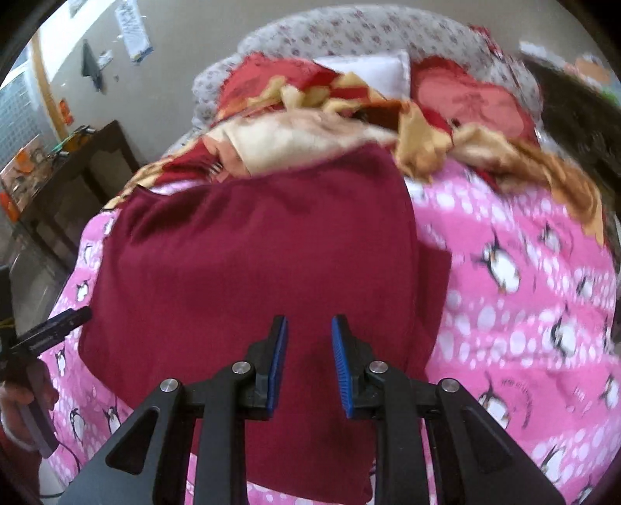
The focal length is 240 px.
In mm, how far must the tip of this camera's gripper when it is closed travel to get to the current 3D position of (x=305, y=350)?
24

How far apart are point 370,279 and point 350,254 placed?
0.023m

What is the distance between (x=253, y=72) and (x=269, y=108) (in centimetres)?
31.2

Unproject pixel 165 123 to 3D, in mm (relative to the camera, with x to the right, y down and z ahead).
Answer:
(-913, -858, 1103)

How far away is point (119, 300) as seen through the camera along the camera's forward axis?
198mm

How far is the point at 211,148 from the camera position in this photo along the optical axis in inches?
12.18

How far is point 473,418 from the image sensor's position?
4.8cm

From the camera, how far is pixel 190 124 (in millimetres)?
1111

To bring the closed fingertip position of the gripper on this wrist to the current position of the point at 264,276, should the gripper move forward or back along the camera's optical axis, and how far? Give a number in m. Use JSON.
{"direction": "forward", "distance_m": 0.042}

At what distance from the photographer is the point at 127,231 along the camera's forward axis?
24.6cm

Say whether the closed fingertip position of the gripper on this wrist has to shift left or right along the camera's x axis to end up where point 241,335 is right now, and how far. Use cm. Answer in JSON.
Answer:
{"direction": "left", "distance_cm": 5.0}

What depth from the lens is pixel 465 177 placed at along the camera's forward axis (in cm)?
23.3

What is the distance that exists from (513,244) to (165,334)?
32.8 centimetres

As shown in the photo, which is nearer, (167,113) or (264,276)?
(264,276)

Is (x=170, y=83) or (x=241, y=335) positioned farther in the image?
(x=170, y=83)

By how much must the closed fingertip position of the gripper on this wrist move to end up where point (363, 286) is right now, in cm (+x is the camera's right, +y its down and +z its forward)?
(3.2, -2.0, 1.9)

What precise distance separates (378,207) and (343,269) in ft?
0.175

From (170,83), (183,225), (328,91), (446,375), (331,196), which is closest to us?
(446,375)

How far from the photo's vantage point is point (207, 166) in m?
0.281

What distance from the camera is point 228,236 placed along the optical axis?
0.663 feet

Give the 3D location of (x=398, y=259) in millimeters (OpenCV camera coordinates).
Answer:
(56, -1, 147)

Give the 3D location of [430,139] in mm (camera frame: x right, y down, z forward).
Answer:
(142, -145, 233)

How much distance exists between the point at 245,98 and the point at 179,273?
1.853 ft

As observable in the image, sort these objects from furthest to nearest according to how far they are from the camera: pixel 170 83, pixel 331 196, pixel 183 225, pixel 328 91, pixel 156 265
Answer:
pixel 170 83
pixel 328 91
pixel 183 225
pixel 156 265
pixel 331 196

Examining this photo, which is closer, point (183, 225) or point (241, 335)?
point (241, 335)

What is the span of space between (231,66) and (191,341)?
913 mm

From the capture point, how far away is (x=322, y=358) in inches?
5.42
